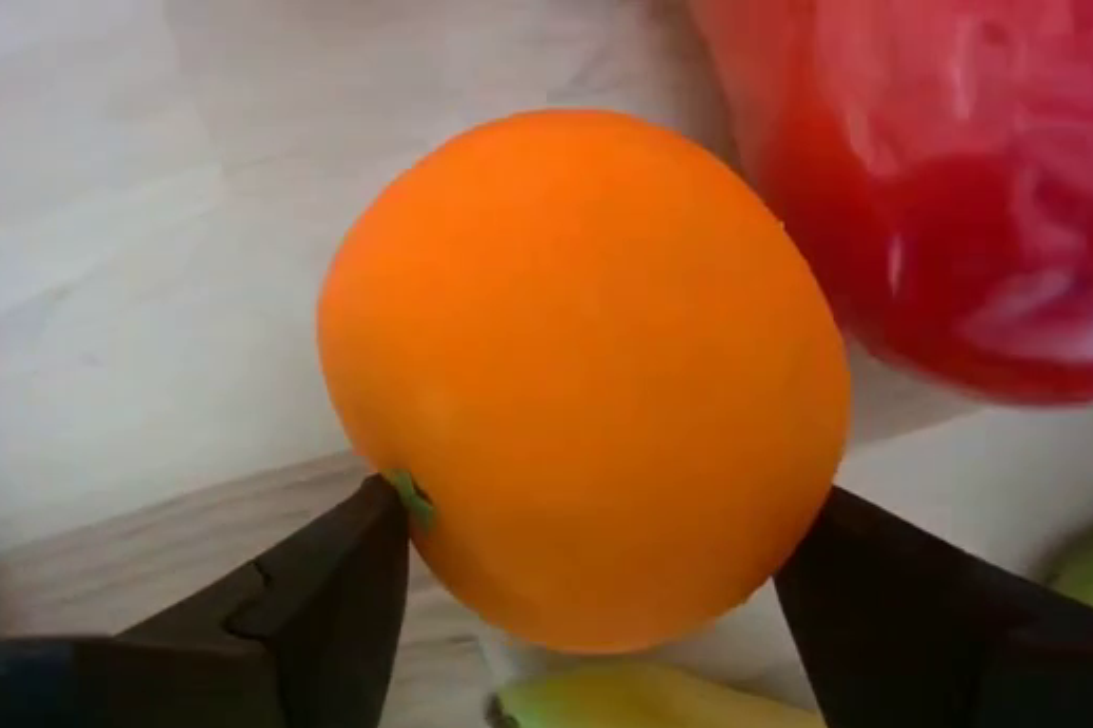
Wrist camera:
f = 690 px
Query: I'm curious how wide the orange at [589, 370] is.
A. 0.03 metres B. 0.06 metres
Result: B
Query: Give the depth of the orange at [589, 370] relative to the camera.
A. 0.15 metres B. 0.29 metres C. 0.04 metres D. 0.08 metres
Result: D
